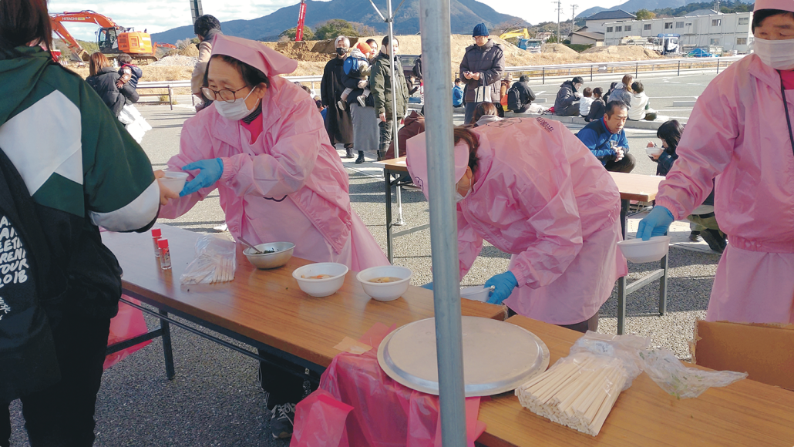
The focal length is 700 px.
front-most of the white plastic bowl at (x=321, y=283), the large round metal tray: The large round metal tray.
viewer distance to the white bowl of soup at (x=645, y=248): 6 feet.
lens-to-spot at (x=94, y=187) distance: 5 feet.
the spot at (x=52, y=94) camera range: 5 feet.
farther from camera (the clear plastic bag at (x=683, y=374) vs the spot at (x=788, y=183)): The spot at (x=788, y=183).
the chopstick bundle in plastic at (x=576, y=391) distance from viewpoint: 5 feet.
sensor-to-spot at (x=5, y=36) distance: 5 feet.
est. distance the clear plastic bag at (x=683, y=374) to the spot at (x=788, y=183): 3 feet.
